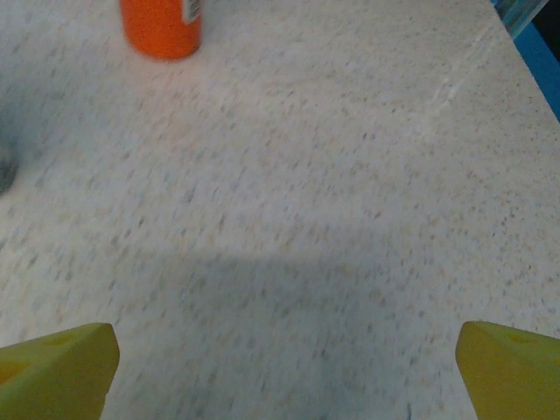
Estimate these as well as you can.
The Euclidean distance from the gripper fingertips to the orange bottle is 20.6 cm.
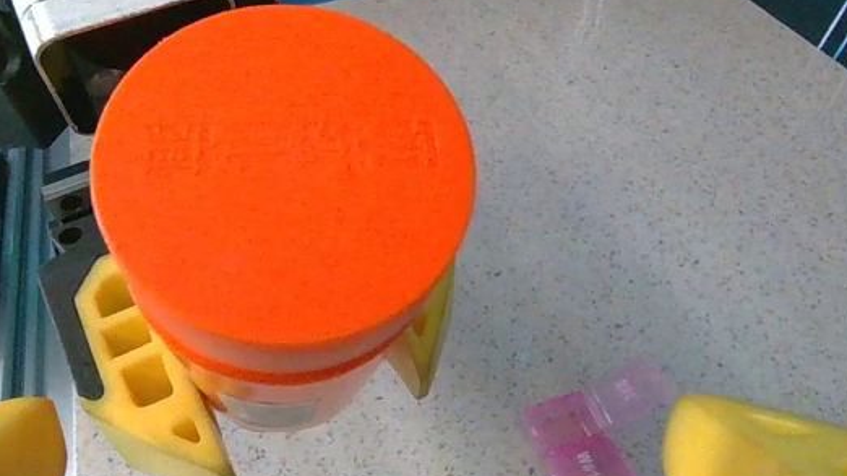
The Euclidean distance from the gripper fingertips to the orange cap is 4.0 cm.
